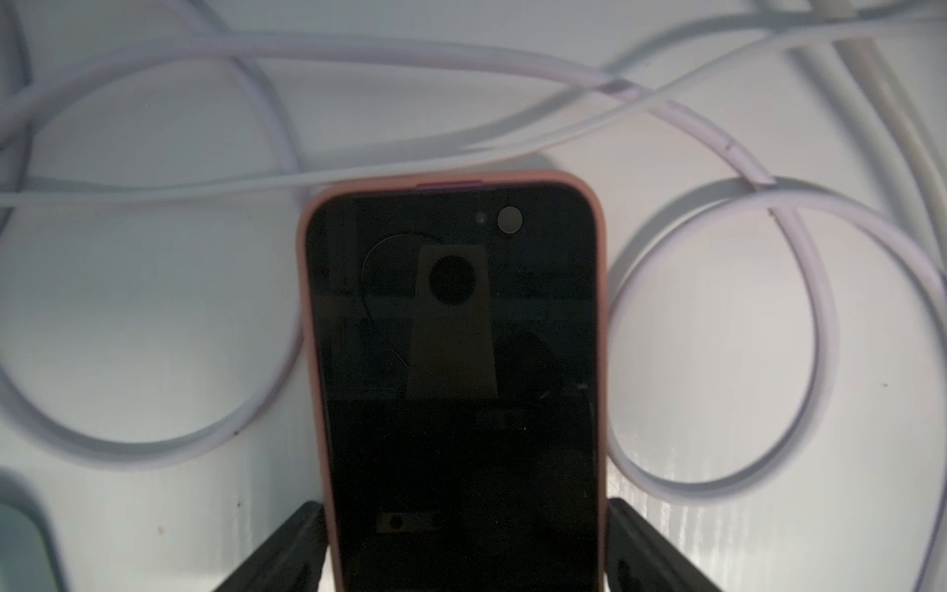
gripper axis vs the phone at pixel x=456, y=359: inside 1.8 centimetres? No.
